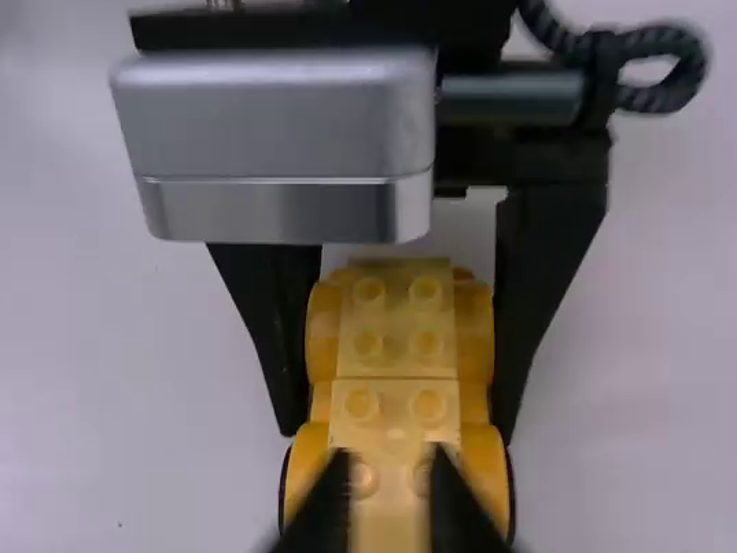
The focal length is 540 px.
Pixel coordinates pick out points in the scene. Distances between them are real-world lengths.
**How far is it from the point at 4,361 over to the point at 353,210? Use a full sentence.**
The distance from the point at 4,361 to the point at 353,210 is 184 millimeters.

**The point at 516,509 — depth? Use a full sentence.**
The point at 516,509 sits 155 millimeters from the camera.

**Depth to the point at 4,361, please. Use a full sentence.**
The camera sees the point at 4,361 at a depth of 200 millimeters.

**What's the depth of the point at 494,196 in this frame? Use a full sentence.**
The distance from the camera to the point at 494,196 is 222 millimeters.

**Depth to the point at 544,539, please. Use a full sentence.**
The z-distance from the camera to the point at 544,539 is 150 millimeters.

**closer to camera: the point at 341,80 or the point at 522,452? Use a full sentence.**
Between the point at 522,452 and the point at 341,80, the nearer to the camera turns out to be the point at 341,80.

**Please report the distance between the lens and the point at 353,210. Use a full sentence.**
In this image, the depth of the point at 353,210 is roughly 77 millimeters.

